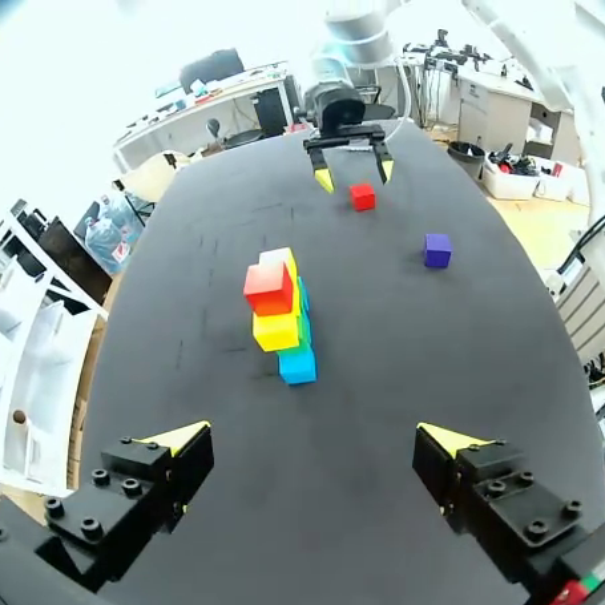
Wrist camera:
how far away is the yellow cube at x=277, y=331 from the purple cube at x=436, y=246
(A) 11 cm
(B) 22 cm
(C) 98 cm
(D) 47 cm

B

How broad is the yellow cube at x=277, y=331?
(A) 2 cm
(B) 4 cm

B

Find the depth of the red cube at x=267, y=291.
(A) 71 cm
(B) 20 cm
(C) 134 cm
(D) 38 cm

B

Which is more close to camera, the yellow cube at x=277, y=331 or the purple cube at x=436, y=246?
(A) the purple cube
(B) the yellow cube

B

